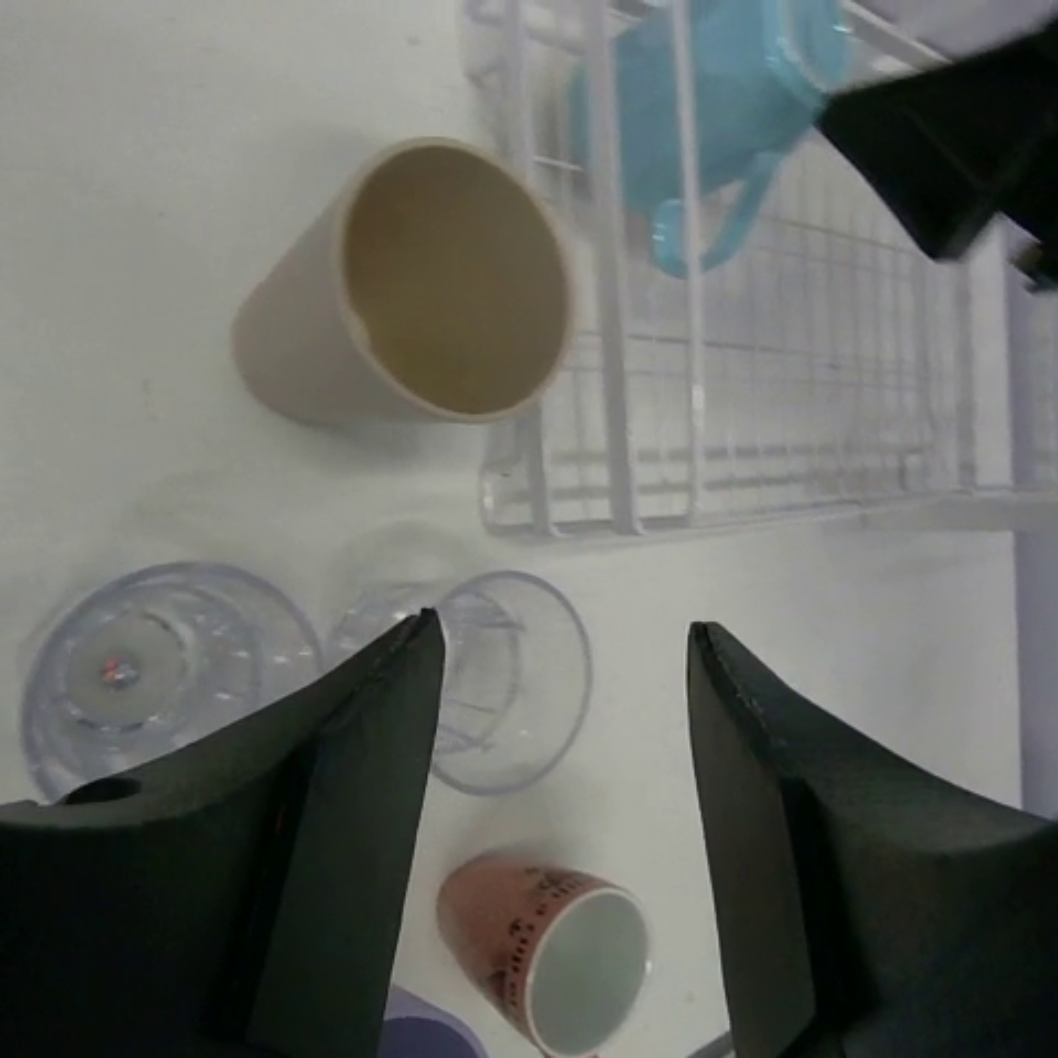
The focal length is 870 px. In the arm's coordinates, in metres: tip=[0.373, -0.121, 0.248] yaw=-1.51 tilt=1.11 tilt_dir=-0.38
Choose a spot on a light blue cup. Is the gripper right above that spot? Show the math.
Light blue cup: at (768, 56)
Spot straight below the gripper: (178, 606)
Error right in the picture ≈ 0.161 m
Error up in the picture ≈ 0.214 m
Picture right, in the arm's axes = (cos(yaw), sin(yaw)) = (cos(-1.51), sin(-1.51)) = (0.061, -0.998)
Picture up, in the arm's axes = (-sin(yaw), cos(yaw)) = (0.998, 0.061)
Move = error right × picture right + error up × picture up = 0.161 × (0.061, -0.998) + 0.214 × (0.998, 0.061) = (0.223, -0.148) m
Target = tip + move = (0.373, -0.121) + (0.223, -0.148) = (0.596, -0.269) m
Length of the move = √(0.223² + (-0.148)²) = 0.268 m
Lined up (within 0.02 m)? 0.268 ≥ 0.02, so no
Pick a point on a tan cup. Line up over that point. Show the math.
Tan cup: at (415, 307)
Spot straight below the gripper: (178, 606)
Error right in the picture ≈ 0.070 m
Error up in the picture ≈ 0.120 m
Picture right, in the arm's axes = (cos(yaw), sin(yaw)) = (cos(-1.51), sin(-1.51)) = (0.061, -0.998)
Picture up, in the arm's axes = (-sin(yaw), cos(yaw)) = (0.998, 0.061)
Move = error right × picture right + error up × picture up = 0.070 × (0.061, -0.998) + 0.120 × (0.998, 0.061) = (0.124, -0.063) m
Target = tip + move = (0.373, -0.121) + (0.124, -0.063) = (0.497, -0.184) m
Length of the move = √(0.124² + (-0.063)²) = 0.139 m
Lined up before moving (within 0.02 m)? 0.139 ≥ 0.02, so no
